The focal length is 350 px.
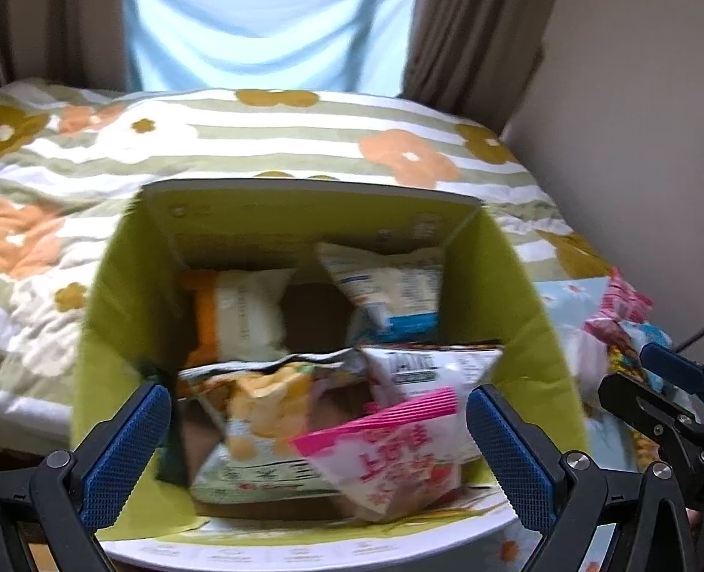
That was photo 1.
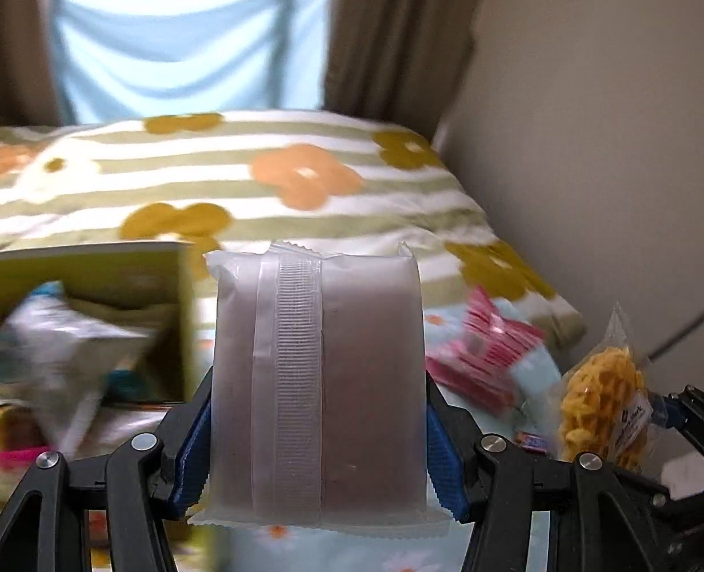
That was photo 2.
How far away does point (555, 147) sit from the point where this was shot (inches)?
32.3 in
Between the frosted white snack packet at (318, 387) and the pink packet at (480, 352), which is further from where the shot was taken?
the pink packet
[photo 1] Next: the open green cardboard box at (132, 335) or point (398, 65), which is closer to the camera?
the open green cardboard box at (132, 335)
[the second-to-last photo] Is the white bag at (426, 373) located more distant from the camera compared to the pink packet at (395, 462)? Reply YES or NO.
YES
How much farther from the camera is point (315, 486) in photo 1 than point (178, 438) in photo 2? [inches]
5.3 in
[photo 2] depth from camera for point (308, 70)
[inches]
48.6 in
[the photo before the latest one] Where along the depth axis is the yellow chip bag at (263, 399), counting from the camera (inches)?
8.0 in
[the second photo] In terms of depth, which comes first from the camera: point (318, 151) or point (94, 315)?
point (94, 315)
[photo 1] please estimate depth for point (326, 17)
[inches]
42.0 in
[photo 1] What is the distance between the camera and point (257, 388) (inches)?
8.3 in
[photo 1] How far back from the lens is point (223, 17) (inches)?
37.3 in
